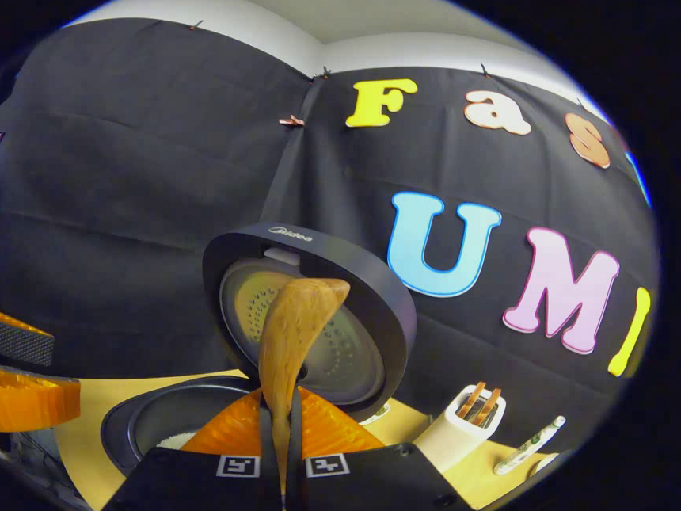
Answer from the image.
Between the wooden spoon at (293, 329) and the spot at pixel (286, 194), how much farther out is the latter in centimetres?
89.6 cm
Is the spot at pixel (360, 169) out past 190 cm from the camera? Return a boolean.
False
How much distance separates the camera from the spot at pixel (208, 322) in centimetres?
86.5 cm
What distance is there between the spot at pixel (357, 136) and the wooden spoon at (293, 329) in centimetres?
95.2 cm
